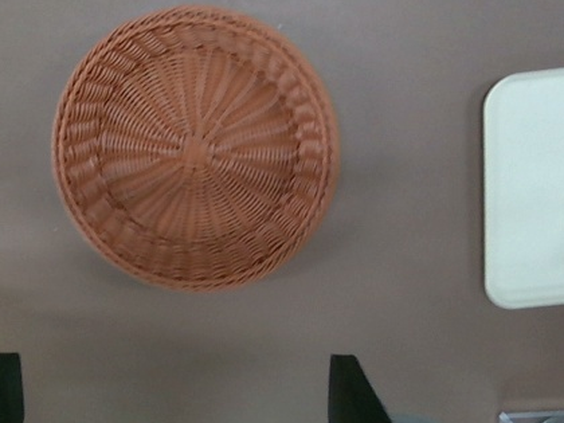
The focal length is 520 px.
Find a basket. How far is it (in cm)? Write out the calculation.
Location: (195, 149)
Endpoints: (101, 42), (291, 255)
Size in the image = sqrt((291 - 101)^2 + (255 - 42)^2) = 285 px
Real size ≈ 28.9 cm
Distance = focal length * real size / size in the image = 520 * 28.9 / 285 = 52.7 cm
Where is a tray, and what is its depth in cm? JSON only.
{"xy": [552, 188], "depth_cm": 57.4}
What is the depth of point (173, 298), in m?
0.628
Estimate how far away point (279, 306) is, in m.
0.623
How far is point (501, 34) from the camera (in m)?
0.542
